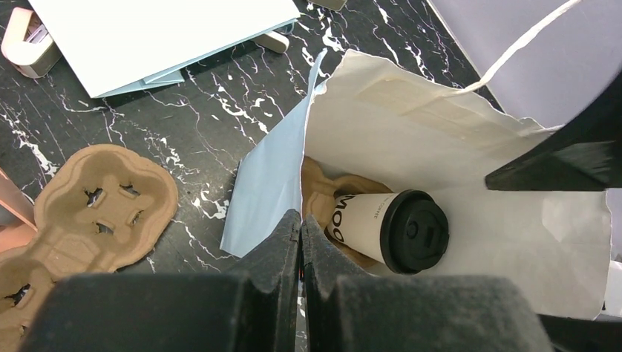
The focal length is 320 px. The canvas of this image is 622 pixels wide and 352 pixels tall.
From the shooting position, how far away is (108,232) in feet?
1.064

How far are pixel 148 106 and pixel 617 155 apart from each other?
1.344 ft

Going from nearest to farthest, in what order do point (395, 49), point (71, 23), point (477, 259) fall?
point (477, 259)
point (71, 23)
point (395, 49)

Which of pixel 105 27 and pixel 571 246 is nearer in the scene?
pixel 571 246

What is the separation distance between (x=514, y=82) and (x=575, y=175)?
50.8cm

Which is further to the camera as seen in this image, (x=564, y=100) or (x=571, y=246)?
(x=564, y=100)

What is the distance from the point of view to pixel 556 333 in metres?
0.139

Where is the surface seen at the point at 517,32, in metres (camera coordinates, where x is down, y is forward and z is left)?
(-0.251, 0.563, -0.361)

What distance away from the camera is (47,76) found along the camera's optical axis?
0.335m

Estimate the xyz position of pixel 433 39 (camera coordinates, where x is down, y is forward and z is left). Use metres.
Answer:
(-0.246, 0.582, -0.221)

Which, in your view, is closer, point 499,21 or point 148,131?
point 148,131

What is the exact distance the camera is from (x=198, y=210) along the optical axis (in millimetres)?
370

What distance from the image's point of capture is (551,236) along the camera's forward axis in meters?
0.248

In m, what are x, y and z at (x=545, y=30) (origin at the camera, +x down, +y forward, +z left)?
(-0.240, 0.531, -0.385)

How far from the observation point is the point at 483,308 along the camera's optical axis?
0.031m

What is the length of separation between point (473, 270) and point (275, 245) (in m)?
0.269

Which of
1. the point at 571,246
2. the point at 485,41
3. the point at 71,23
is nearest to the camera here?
the point at 571,246

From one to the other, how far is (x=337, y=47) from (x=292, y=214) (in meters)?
0.421

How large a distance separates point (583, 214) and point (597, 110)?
0.359ft

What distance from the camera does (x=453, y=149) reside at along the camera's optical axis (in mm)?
273

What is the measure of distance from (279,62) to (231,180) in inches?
7.19

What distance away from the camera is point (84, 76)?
313 millimetres

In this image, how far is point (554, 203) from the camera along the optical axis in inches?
9.75
